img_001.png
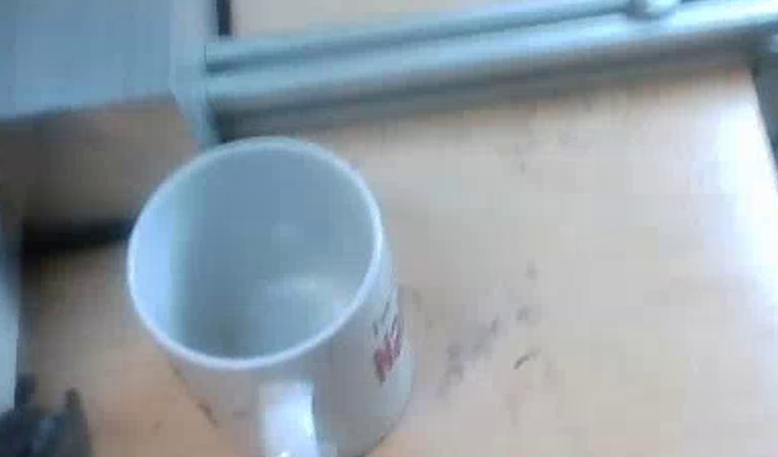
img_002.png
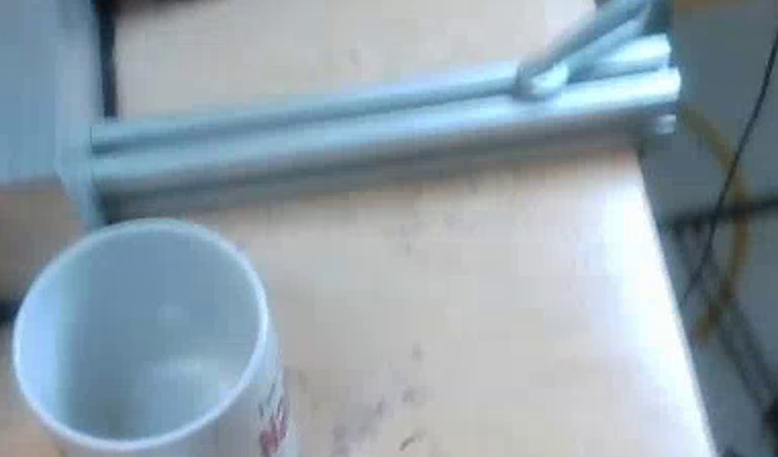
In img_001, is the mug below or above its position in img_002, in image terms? above
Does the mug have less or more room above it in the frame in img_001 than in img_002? less
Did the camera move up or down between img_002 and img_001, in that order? down
